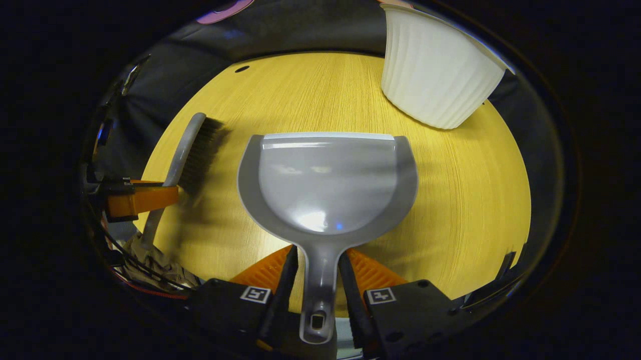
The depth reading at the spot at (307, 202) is 17.6 cm.
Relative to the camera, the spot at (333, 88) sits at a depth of 24.7 cm.
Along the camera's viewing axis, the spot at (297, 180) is 18.4 cm out.
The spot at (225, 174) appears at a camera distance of 20.2 cm.
